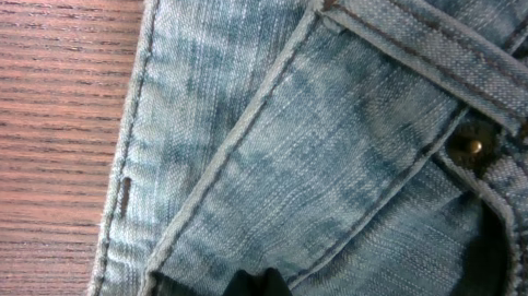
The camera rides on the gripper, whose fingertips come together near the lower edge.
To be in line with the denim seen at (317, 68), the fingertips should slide 1.3 cm to the right.
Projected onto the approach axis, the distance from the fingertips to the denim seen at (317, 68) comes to 0.5 cm.
